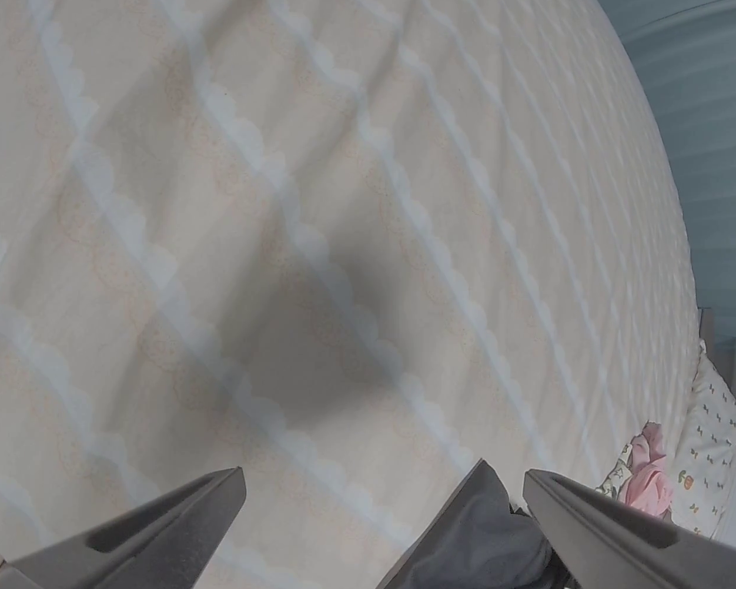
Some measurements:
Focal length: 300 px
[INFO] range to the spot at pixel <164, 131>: 5.4 inches.
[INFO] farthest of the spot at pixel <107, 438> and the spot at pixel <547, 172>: The spot at pixel <547, 172>.
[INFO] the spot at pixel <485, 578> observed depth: 8.4 inches.
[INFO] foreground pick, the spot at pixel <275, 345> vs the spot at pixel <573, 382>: The spot at pixel <275, 345>.
